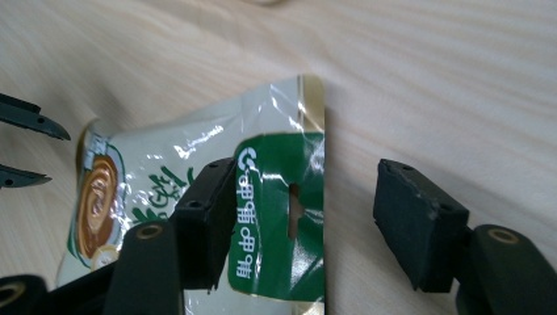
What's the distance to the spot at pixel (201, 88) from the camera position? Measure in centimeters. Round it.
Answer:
19 centimeters
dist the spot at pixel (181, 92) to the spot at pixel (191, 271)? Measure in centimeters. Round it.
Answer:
15 centimeters
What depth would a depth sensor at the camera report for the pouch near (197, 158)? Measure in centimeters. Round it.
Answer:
16 centimeters
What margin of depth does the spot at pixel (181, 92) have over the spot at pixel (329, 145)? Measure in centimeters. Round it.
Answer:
5 centimeters
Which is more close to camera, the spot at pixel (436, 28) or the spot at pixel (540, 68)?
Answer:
the spot at pixel (540, 68)
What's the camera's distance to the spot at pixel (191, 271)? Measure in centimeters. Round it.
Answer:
7 centimeters
